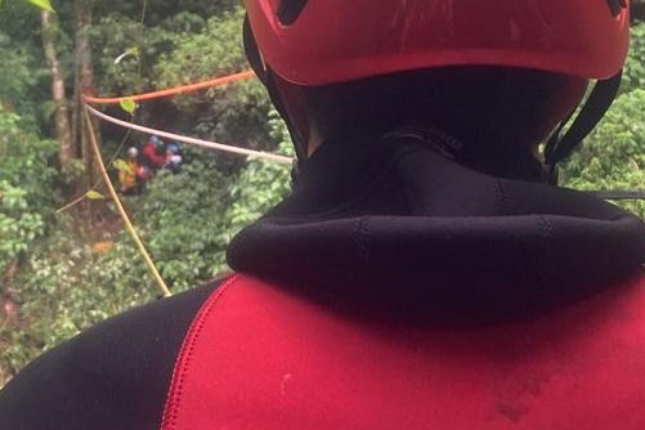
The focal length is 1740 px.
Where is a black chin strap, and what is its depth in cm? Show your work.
Location: (271, 89)
Edges: (242, 21), (301, 161)
Span in pixels = √((301 - 242)² + (161 - 21)²) = 152 px
Physical span ≈ 9.9 cm
Distance from the camera = focal length · physical span / span in pixels = 1740 · 9.9 / 152 = 113.3 cm
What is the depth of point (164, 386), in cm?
87.9
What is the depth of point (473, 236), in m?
0.851
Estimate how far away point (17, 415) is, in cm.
90.0
